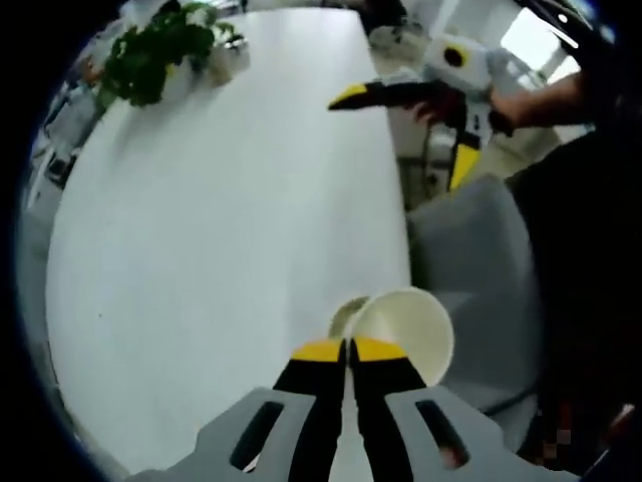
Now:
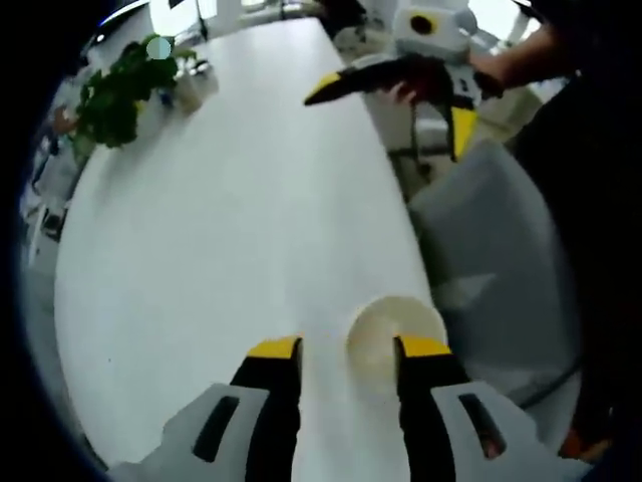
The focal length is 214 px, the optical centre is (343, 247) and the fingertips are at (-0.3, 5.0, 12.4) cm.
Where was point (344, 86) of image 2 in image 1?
[368, 99]
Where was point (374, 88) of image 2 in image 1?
[396, 105]
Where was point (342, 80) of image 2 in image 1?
[367, 93]
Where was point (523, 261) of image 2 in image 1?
[500, 289]
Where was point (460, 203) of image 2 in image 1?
[454, 225]
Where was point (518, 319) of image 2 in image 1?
[487, 340]
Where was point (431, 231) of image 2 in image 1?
[424, 243]
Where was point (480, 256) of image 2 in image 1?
[463, 276]
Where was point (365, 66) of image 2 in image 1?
[392, 84]
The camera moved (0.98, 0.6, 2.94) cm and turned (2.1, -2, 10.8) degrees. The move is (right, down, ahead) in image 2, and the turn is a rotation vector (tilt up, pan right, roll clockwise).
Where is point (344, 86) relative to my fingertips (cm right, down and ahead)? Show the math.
Same point in image 1: (368, 99)
Lens distortion: too large to triangulate
Estimated depth: about 17.2 cm
Right of the camera: about 0.1 cm
Down from the camera: about -16.2 cm
Offset = (right, down, depth) - fingertips = (0.1, -16.2, 17.2) - (-0.3, 5.0, 12.4) = (0.4, -21.2, 4.8) cm
Would closing now pinch that exact spot? no
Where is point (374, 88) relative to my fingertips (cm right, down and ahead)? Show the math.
Same point in image 1: (396, 105)
Lens distortion: too large to triangulate
Estimated depth: about 18.5 cm
Right of the camera: about 3.4 cm
Down from the camera: about -17.3 cm
Offset = (right, down, depth) - fingertips = (3.4, -17.3, 18.5) - (-0.3, 5.0, 12.4) = (3.7, -22.3, 6.1) cm
Would closing now pinch that exact spot? no
